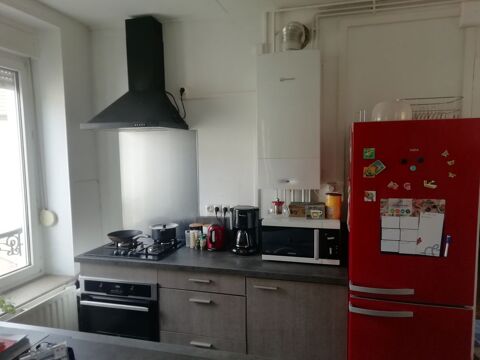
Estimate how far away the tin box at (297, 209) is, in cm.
243.6
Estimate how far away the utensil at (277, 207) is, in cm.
249.5
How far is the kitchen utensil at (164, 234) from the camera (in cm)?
279.2
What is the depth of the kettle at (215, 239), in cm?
265.9
